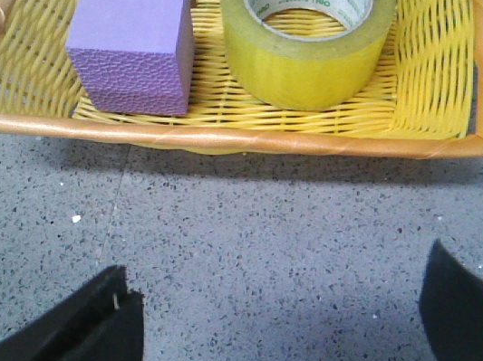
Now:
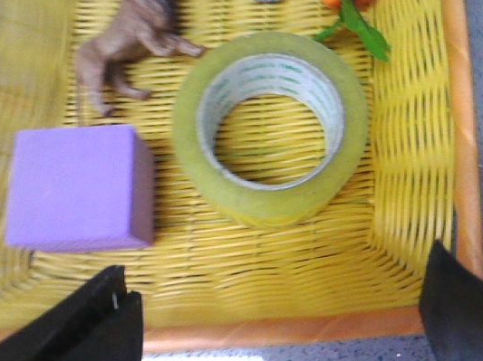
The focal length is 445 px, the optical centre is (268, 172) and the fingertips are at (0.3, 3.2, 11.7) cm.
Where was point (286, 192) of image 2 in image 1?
[321, 43]
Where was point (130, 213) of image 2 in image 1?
[178, 41]
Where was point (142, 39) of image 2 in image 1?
out of view
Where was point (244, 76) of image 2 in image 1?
out of view
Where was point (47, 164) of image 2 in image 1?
out of view
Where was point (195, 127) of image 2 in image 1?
out of view
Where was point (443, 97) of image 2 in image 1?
out of view
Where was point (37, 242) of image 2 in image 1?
[94, 49]
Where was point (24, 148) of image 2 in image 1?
out of view
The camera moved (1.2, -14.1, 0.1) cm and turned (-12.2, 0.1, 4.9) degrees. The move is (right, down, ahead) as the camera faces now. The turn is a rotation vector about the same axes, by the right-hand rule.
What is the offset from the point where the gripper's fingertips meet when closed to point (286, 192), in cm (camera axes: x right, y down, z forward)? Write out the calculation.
Match in image 1: (321, 43)
Lens distortion: small
Corrected for the turn = (321, 43) rotated by (12.2, -0.1, -4.9) degrees = (309, -73)
Parallax in y = -73 − 192 = -265 px
Pixels from centre = -73 − 172 = -245 px
Depth = (focal length × move down − pixels from centre × move ahead) ÷ parallax = (445 × (-14.1) − (-245) × 0.1) ÷ (-265) = (-6274.5 − (-24.5)) ÷ (-265) = -6250 ÷ (-265) = 23.6 cm
Right of the camera = (x − centre x) × depth ÷ focal length = (286 − 268) × 23.6 ÷ 445 = 1.0 cm
Down from the camera = (y − centre y) × depth ÷ focal length = (192 − 172) × 23.6 ÷ 445 = 1.1 cm
From the fingertips = (right, down, depth) − fingertips = (1.0, 1.1, 23.6) − (0.3, 3.2, 11.7) = (0.7, -2.1, 11.9) cm
Is that point where the fingertips would close? no
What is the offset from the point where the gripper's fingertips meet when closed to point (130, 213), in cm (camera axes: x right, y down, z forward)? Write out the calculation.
Match in image 1: (178, 41)
Lens distortion: small
Corrected for the turn = (178, 41) rotated by (12.2, -0.1, -4.9) degrees = (153, -61)
Parallax in y = -61 − 213 = -274 px
Pixels from centre = -61 − 172 = -233 px
Depth = (focal length × move down − pixels from centre × move ahead) ÷ parallax = (445 × (-14.1) − (-233) × 0.1) ÷ (-274) = (-6274.5 − (-23.3)) ÷ (-274) = -6251.2 ÷ (-274) = 22.8 cm
Right of the camera = (x − centre x) × depth ÷ focal length = (130 − 268) × 22.8 ÷ 445 = -7.1 cm
Down from the camera = (y − centre y) × depth ÷ focal length = (213 − 172) × 22.8 ÷ 445 = 2.1 cm
From the fingertips = (right, down, depth) − fingertips = (-7.1, 2.1, 22.8) − (0.3, 3.2, 11.7) = (-7.4, -1.1, 11.1) cm
Is that point where the fingertips would close? no
